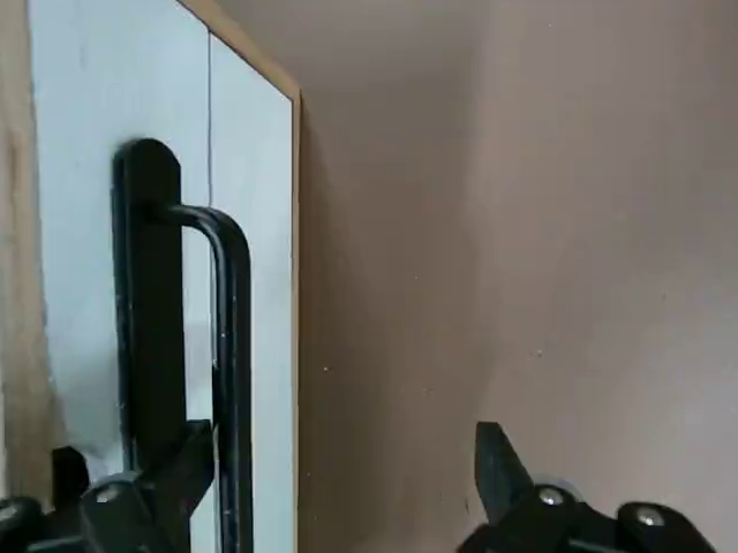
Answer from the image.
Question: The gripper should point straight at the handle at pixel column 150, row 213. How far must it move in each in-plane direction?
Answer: 6.1 centimeters left and 7.4 centimeters up

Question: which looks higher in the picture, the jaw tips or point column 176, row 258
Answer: point column 176, row 258

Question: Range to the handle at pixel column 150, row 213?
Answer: 14.0 centimeters

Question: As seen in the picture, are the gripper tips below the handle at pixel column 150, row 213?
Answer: yes

